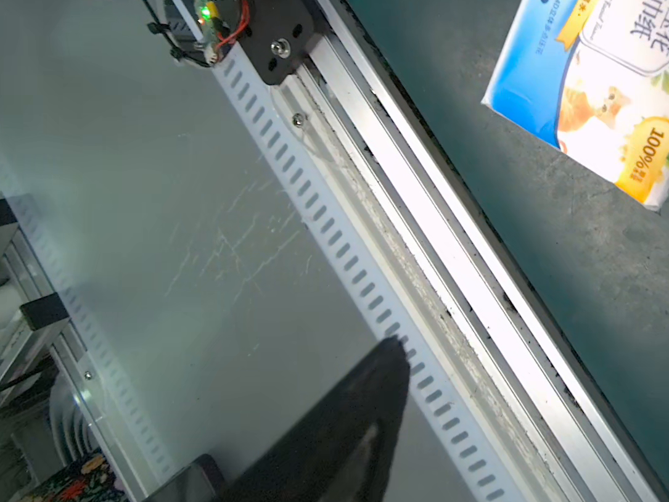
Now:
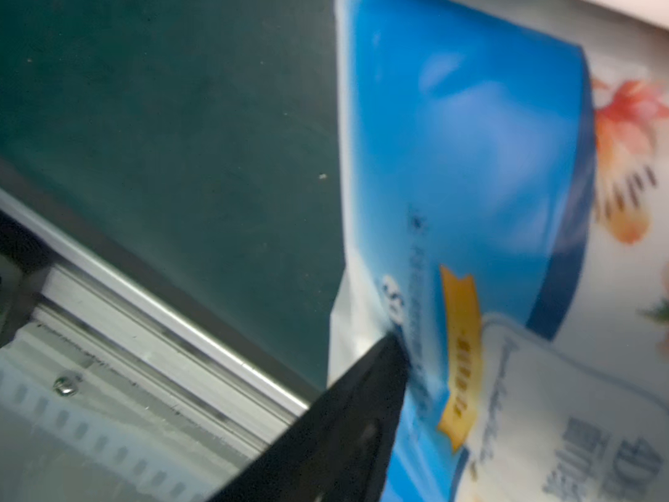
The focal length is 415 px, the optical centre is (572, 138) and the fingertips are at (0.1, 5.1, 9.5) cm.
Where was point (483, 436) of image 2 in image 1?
[599, 13]
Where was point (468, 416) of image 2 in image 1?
[590, 6]
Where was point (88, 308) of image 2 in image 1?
[330, 67]
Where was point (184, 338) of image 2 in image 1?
[377, 99]
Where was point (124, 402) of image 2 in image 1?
[324, 140]
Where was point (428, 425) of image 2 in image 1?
[554, 33]
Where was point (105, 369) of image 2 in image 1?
[322, 116]
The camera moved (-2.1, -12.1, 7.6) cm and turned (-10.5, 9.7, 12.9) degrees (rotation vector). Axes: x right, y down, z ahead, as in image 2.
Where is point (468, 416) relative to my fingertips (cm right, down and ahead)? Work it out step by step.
In image 1: (590, 6)
Lens distortion: small, but non-square pixels can throw off triangulation
Depth by eye ≈ 8.1 cm
Right of the camera ≈ -2.1 cm
Down from the camera ≈ 5.1 cm
From the fingertips = (right, down, depth) - fingertips = (-2.1, 5.1, 8.1) - (0.1, 5.1, 9.5) = (-2.2, 0.0, -1.4) cm
Between the fingers? maybe
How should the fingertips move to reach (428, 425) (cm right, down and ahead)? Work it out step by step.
In image 1: (554, 33)
Lens distortion: small
With the camera's turn undone = (554, 33) rotated by (10.5, -9.7, -12.9) degrees = (445, -41)
Disparity in y = -41 - 425 = -466 px
Pixels from centre = -41 - 138 = -179 px
Depth = (focal length · move down - pixels from centre · move ahead) / disparity = (415 · (-12.1) - (-179) · 7.6) / (-466) = (-5021.5 - (-1360.4)) / (-466) = -3661.1 / (-466) = 7.9 cm
Right of the camera ≈ -2.7 cm
Down from the camera ≈ 5.1 cm
From the fingertips = (right, down, depth) - fingertips = (-2.7, 5.1, 7.9) - (0.1, 5.1, 9.5) = (-2.8, 0.0, -1.6) cm
Between the fingers? maybe
